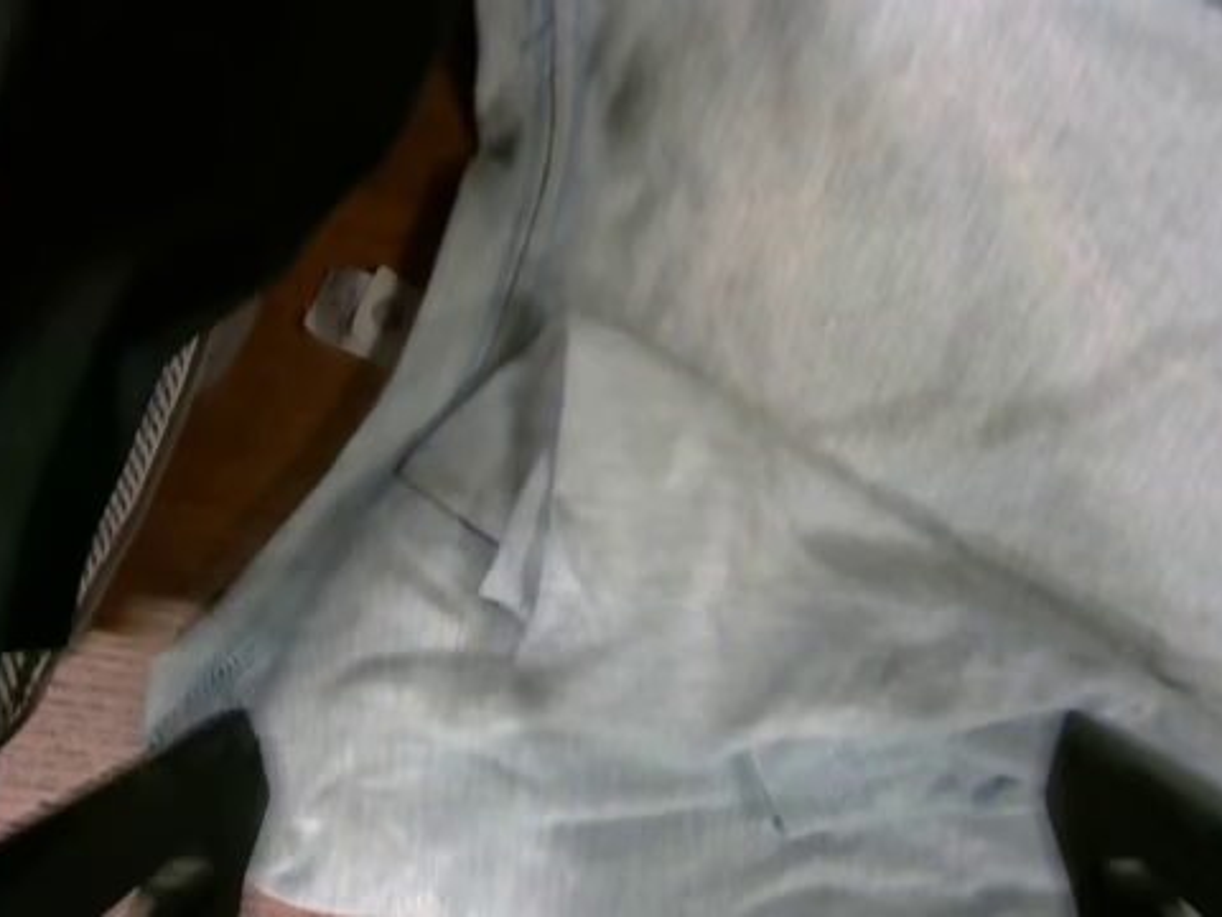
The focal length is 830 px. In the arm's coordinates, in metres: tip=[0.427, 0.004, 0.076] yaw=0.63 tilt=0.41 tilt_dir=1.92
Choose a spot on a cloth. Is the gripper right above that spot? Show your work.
Cloth: pixel (971, 434)
Going straight down, the gripper lands at: (609, 587)
Offset right in the picture ≈ 0.083 m
Offset up in the picture ≈ 0.035 m
Picture right, in the arm's axes = (cos(yaw), sin(yaw)) = (cos(0.63), sin(0.63)) = (0.808, 0.589)
Picture up, in the arm's axes = (-sin(yaw), cos(yaw)) = (-0.589, 0.808)
Move = offset right · picture right + offset up · picture up = 0.083 · (0.808, 0.589) + 0.035 · (-0.589, 0.808) = (0.046, 0.077) m
Goal = tip + move = (0.427, 0.004) + (0.046, 0.077) = (0.473, 0.081) m
Length of the move = √(0.046² + 0.077²) = 0.090 m
Lined up (within 0.02 m)? 0.090 ≥ 0.02, so no
